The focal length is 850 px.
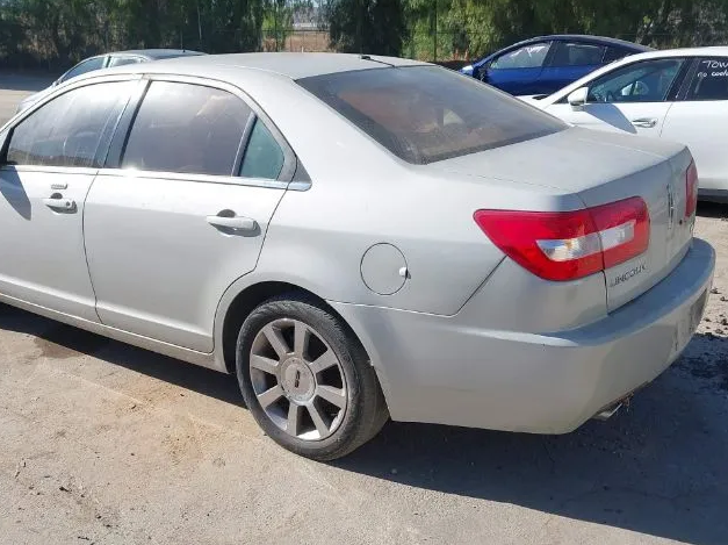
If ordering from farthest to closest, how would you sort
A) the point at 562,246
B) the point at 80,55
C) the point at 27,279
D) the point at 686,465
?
the point at 80,55, the point at 27,279, the point at 686,465, the point at 562,246

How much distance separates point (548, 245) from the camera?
2936 millimetres

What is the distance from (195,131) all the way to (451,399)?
5.60ft

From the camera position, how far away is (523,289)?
294 cm

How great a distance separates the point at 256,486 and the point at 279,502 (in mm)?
158

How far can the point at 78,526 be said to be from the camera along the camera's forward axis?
317 centimetres

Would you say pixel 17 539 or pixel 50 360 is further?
pixel 50 360

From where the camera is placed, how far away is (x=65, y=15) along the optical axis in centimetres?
3325

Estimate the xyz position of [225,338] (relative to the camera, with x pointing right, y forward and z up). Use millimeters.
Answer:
(-623, 3788, -298)

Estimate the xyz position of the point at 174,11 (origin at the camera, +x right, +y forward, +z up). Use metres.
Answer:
(-7.15, 31.76, 9.86)

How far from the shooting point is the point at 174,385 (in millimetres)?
4413

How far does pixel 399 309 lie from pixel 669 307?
1.06 metres

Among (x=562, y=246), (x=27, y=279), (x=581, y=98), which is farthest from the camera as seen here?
(x=581, y=98)

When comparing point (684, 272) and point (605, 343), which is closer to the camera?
point (605, 343)

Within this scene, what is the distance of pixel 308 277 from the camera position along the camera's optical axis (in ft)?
10.9

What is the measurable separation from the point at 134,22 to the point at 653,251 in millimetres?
31769

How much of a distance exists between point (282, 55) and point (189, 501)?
2.28 meters

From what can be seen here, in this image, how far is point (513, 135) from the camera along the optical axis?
384 centimetres

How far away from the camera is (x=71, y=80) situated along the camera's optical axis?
4473 mm

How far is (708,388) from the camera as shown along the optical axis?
428 centimetres

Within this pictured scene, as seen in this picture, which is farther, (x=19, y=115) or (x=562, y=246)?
(x=19, y=115)

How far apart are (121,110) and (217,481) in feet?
6.24

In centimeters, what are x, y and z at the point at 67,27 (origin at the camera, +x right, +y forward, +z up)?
(-1186, 3346, 982)
